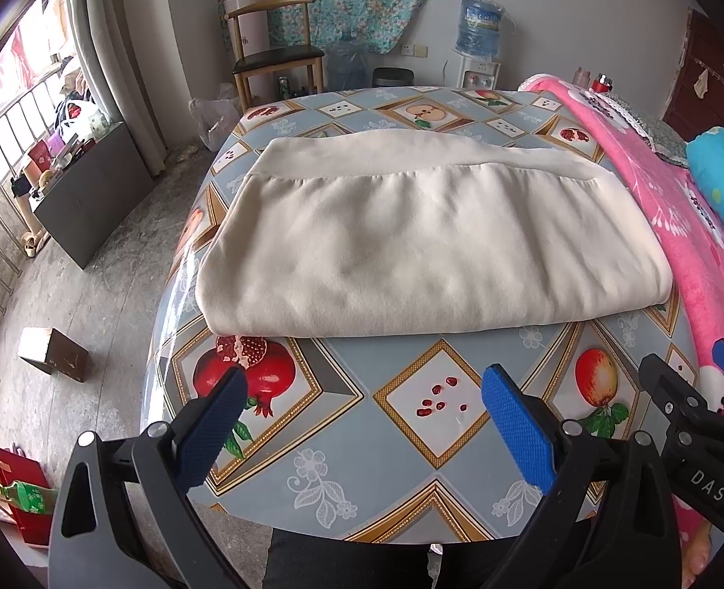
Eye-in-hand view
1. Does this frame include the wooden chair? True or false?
True
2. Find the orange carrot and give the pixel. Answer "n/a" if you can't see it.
n/a
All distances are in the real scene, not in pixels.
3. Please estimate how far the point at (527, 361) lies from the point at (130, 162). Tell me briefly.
Approximately 159.7cm.
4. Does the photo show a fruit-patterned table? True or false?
True
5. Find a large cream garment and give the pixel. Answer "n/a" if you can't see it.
(411, 238)
